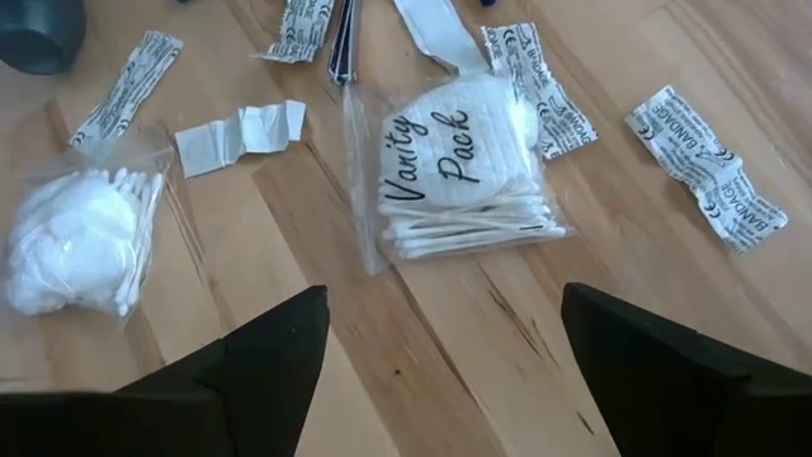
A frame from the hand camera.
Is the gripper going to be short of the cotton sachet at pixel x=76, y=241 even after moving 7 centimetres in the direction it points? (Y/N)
Y
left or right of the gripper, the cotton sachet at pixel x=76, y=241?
left
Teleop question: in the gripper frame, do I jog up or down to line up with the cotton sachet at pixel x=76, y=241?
down
